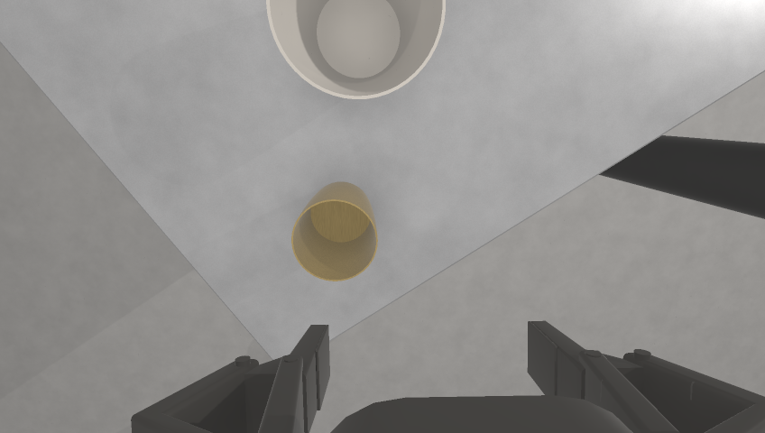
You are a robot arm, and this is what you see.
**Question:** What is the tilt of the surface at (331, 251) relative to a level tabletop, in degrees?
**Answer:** Roughly 88°

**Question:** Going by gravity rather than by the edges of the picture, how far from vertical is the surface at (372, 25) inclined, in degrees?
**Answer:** Roughly 90°

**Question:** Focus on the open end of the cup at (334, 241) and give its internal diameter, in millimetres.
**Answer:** Roughly 51 mm

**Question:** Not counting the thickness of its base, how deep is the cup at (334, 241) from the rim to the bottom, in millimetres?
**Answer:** Roughly 69 mm

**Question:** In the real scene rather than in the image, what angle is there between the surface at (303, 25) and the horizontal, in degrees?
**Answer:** Roughly 77°

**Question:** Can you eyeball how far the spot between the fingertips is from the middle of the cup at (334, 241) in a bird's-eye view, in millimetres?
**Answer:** Roughly 47 mm

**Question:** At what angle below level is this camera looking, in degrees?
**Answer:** Roughly 75°

